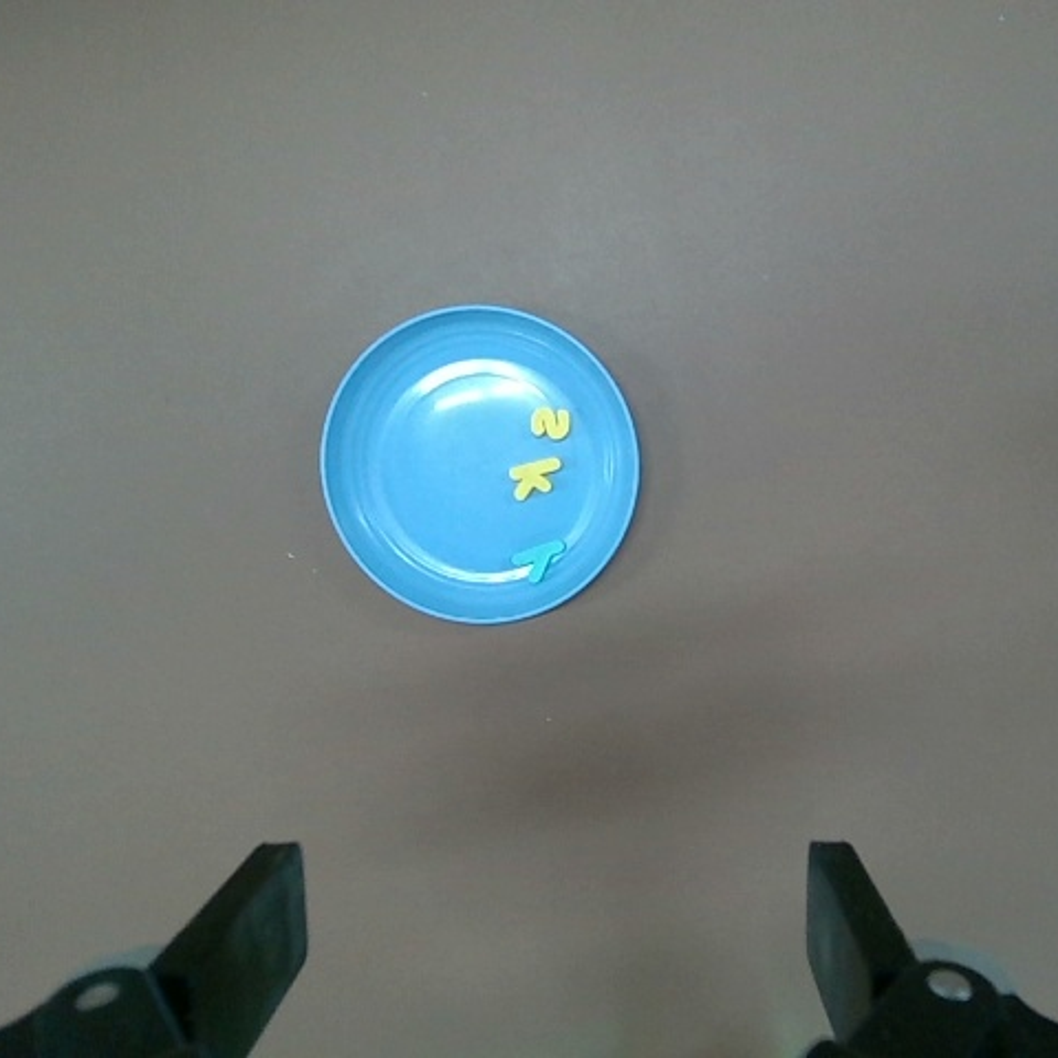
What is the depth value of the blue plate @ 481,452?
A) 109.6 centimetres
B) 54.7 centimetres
B) 54.7 centimetres

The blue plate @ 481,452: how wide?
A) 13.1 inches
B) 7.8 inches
B) 7.8 inches

